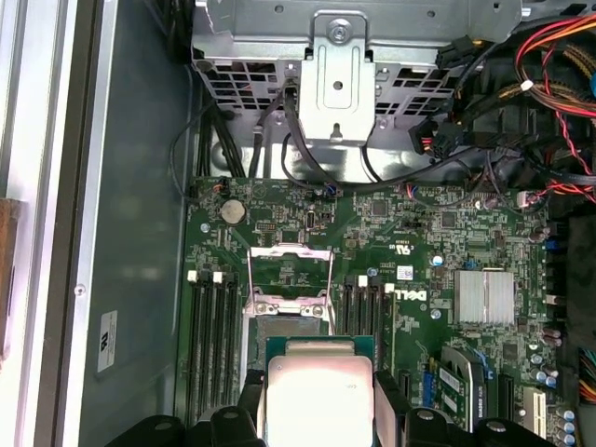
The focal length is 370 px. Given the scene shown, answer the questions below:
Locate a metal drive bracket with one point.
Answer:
[337,84]

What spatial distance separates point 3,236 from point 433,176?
1.261 ft

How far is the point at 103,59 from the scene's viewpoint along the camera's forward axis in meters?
0.17

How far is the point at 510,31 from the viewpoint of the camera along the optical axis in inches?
7.41

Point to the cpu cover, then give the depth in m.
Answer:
(291, 272), 0.307 m

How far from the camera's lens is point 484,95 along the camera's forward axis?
0.774 feet

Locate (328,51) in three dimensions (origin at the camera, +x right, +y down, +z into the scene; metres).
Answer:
(0.019, -0.114, 0.237)

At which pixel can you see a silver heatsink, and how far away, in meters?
[484, 296], 0.293 meters

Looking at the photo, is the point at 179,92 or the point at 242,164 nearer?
the point at 179,92

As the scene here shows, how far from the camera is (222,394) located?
29.8 centimetres

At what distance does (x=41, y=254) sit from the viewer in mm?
333

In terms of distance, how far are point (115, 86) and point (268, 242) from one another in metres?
0.17

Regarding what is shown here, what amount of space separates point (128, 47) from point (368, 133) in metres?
0.14

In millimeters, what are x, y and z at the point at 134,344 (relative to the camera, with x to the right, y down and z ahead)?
(-102, 73, 228)

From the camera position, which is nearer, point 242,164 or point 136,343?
point 136,343

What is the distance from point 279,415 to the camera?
143 mm

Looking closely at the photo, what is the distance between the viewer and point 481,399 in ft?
0.76

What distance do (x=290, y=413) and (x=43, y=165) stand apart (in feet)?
1.09

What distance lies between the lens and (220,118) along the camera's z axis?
0.33 meters
